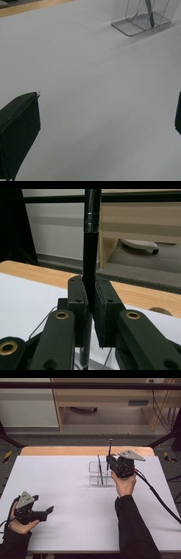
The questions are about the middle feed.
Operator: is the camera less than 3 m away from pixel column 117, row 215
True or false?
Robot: true
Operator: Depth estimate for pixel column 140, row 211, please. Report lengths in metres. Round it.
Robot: 1.22 m
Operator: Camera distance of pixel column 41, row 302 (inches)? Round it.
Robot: 15 in
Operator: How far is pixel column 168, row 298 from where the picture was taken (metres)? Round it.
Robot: 0.40 m
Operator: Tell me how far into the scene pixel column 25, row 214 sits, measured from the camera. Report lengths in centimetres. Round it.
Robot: 134 cm
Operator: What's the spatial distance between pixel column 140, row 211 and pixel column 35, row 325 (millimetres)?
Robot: 1167 mm
